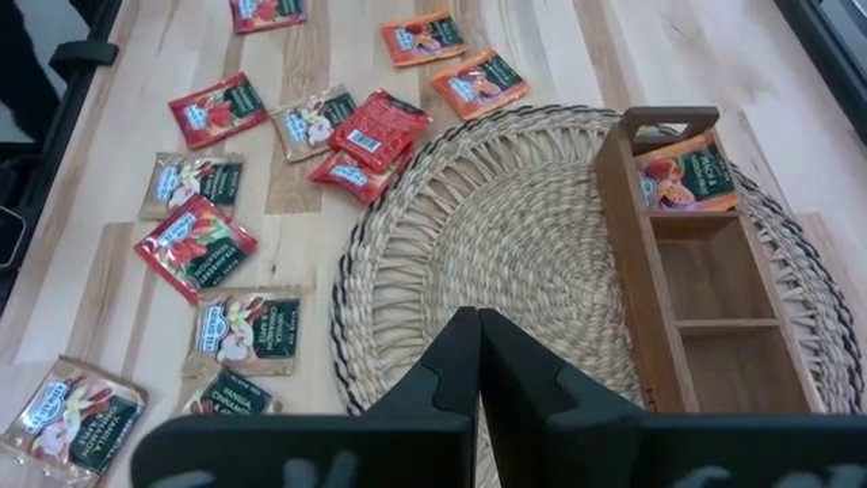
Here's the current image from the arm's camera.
Which is nearer the gripper, the wooden tray located at (714, 347) or the orange peach tea sachet located at (480, 86)? Answer: wooden tray
how far is the red tea sachet located at (221, 110) in front of gripper along the direction its pointing
(Unit: centimetres) Leave out the unit. Answer: 32.6
In the wrist camera image, what side-to-side and up-down translation aligns the tool tip with the red tea sachet located at (221, 110), in centimetres? Leave out the unit. Use signs: + is right and down. Answer: -20.9, -3.3
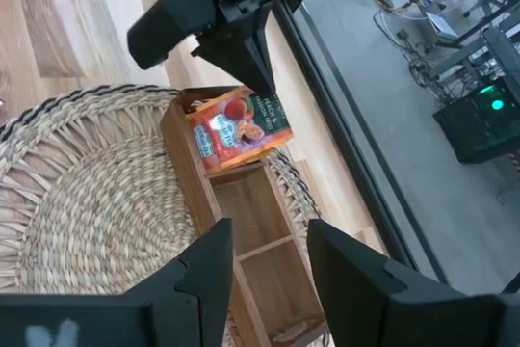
how far is the orange peach tea sachet located at (238, 123) in front of gripper along the direction its pointing
(Unit: centimetres) Leave out the unit. Answer: 20.6
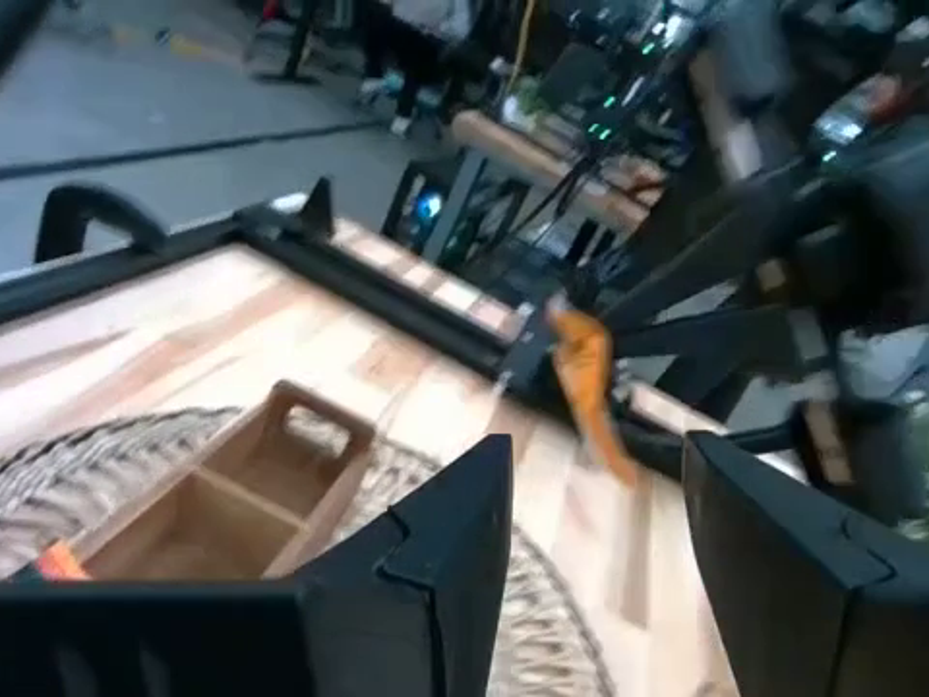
how far is the wooden tray located at (235, 521) in front of gripper along the direction its pointing
(Unit: centimetres) Leave out the unit. Answer: 18.2
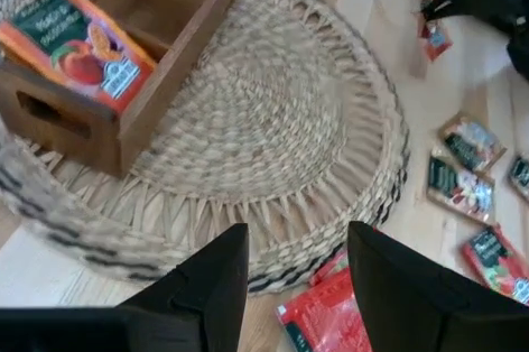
how far is the red tea sachet located at (501, 267) in front of gripper along the direction its pointing
(Unit: centimetres) Leave out the unit. Answer: 17.7
